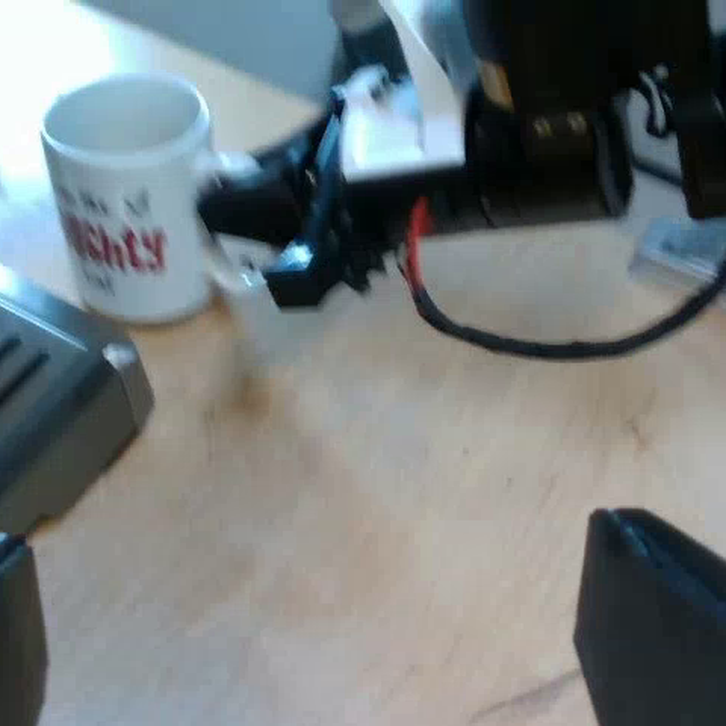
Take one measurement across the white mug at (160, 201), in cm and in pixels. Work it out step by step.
Actual size ≈ 12.5 cm
Edges: (128, 74), (189, 315)
Size in the image = √((189 - 128)² + (315 - 74)²) = 249 px
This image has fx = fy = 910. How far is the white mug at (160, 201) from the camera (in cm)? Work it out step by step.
Distance = focal length · actual size / size in the image = 910 · 12.5 / 249 = 45.7 cm
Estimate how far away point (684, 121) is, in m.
0.317
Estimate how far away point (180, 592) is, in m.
0.398
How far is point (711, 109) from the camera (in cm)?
31.1
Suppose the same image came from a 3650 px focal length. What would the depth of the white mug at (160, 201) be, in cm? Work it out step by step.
Distance = focal length · actual size / size in the image = 3650 · 12.5 / 249 = 183.2 cm
